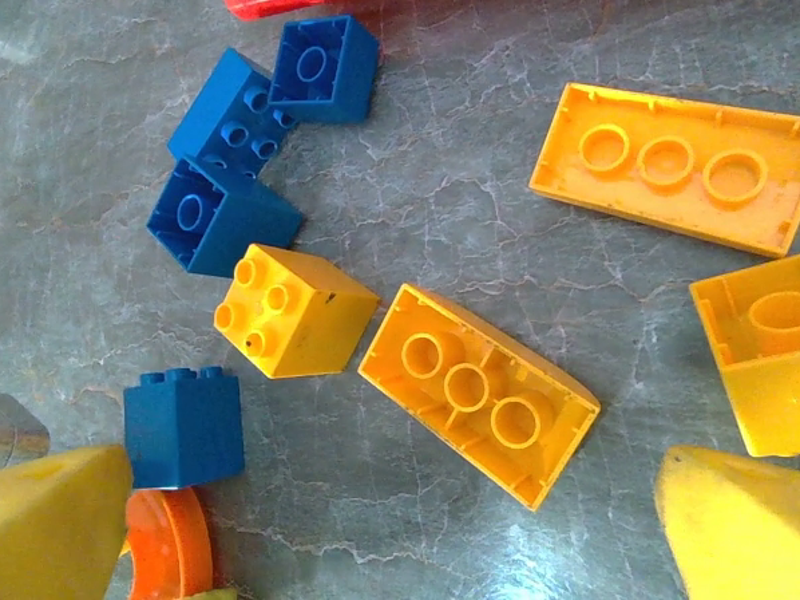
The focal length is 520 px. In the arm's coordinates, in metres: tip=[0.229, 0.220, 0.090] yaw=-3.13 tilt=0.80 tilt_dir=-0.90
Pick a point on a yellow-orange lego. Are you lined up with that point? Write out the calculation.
Yellow-orange lego: pixel (502, 406)
Where the gripper would land if it went straight down: (501, 434)
Gap right in the picture ≈ 0.000 m
Gap up in the picture ≈ 0.007 m
Picture right, in the arm's axes = (cos(yaw), sin(yaw)) = (cos(-3.13), sin(-3.13)) = (-1.000, -0.012)
Picture up, in the arm's axes = (-sin(yaw), cos(yaw)) = (0.012, -1.000)
Move = gap right × picture right + gap up × picture up = 0.000 × (-1.000, -0.012) + 0.007 × (0.012, -1.000) = (0.000, -0.007) m
Target = tip + move = (0.229, 0.220) + (0.000, -0.007) = (0.229, 0.213) m
Length of the move = √(0.000² + (-0.007)²) = 0.007 m
Lined up (within 0.02 m)? 0.007 < 0.02, so yes
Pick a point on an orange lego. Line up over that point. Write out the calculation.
Orange lego: pixel (757, 311)
Where the gripper would land if it went straight down: (501, 434)
Gap right in the picture ≈ 0.058 m
Gap up in the picture ≈ 0.030 m
Picture right, in the arm's axes = (cos(yaw), sin(yaw)) = (cos(-3.13), sin(-3.13)) = (-1.000, -0.012)
Picture up, in the arm's axes = (-sin(yaw), cos(yaw)) = (0.012, -1.000)
Move = gap right × picture right + gap up × picture up = 0.058 × (-1.000, -0.012) + 0.030 × (0.012, -1.000) = (-0.058, -0.031) m
Target = tip + move = (0.229, 0.220) + (-0.058, -0.031) = (0.171, 0.189) m
Length of the move = √((-0.058)² + (-0.031)²) = 0.066 m
Lined up to begin with (within 0.02 m)? 0.066 ≥ 0.02, so no
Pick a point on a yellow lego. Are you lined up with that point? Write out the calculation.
Yellow lego: pixel (294, 312)
Where the gripper would land if it went straight down: (501, 434)
Gap right in the picture ≈ -0.058 m
Gap up in the picture ≈ 0.033 m
Picture right, in the arm's axes = (cos(yaw), sin(yaw)) = (cos(-3.13), sin(-3.13)) = (-1.000, -0.012)
Picture up, in the arm's axes = (-sin(yaw), cos(yaw)) = (0.012, -1.000)
Move = gap right × picture right + gap up × picture up = -0.058 × (-1.000, -0.012) + 0.033 × (0.012, -1.000) = (0.058, -0.032) m
Target = tip + move = (0.229, 0.220) + (0.058, -0.032) = (0.287, 0.188) m
Length of the move = √(0.058² + (-0.032)²) = 0.066 m
Lined up (within 0.02 m)? 0.066 ≥ 0.02, so no
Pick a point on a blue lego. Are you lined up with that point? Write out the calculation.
Blue lego: pixel (327, 60)
Where the gripper would land if it went straight down: (501, 434)
Gap right in the picture ≈ -0.061 m
Gap up in the picture ≈ 0.124 m
Picture right, in the arm's axes = (cos(yaw), sin(yaw)) = (cos(-3.13), sin(-3.13)) = (-1.000, -0.012)
Picture up, in the arm's axes = (-sin(yaw), cos(yaw)) = (0.012, -1.000)
Move = gap right × picture right + gap up × picture up = -0.061 × (-1.000, -0.012) + 0.124 × (0.012, -1.000) = (0.062, -0.123) m
Target = tip + move = (0.229, 0.220) + (0.062, -0.123) = (0.291, 0.097) m
Length of the move = √(0.062² + (-0.123)²) = 0.138 m
Lined up (within 0.02 m)? 0.138 ≥ 0.02, so no
